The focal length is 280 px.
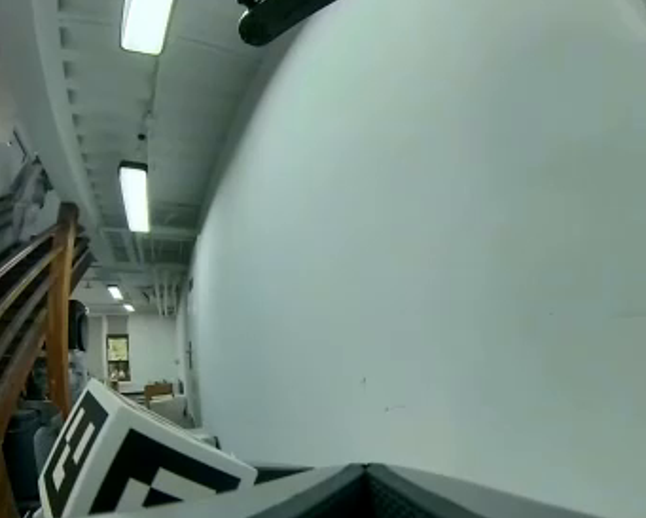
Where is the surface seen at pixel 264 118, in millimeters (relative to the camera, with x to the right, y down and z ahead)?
(-234, -547, 1108)

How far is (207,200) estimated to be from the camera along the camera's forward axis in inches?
88.93

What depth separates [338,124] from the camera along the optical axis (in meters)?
0.581

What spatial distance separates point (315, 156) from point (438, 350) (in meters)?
0.507

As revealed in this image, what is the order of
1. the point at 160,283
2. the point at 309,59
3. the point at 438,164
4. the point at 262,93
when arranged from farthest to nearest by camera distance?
the point at 160,283 → the point at 262,93 → the point at 309,59 → the point at 438,164

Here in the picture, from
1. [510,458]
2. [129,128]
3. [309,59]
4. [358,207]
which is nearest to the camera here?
[510,458]

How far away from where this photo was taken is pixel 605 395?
14.4cm

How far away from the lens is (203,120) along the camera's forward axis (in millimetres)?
1754

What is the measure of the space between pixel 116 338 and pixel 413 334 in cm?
453.6

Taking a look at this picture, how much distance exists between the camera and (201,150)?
1.984m

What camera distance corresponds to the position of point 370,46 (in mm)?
531

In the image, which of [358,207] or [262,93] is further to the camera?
[262,93]

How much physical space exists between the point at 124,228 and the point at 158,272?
29.51 inches

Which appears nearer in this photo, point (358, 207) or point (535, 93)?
point (535, 93)

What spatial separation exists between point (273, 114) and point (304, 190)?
0.507 metres

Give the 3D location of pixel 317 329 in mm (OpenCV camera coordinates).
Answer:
(-12, 132, 538)

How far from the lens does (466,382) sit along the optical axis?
25.6 cm

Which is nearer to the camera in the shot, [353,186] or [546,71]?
[546,71]

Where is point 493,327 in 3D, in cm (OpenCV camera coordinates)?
(16.6, 6.3, 24.4)

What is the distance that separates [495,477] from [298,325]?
0.472 metres

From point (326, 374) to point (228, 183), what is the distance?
131.8cm

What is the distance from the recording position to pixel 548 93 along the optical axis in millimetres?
227

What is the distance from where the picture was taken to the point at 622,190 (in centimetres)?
16.3
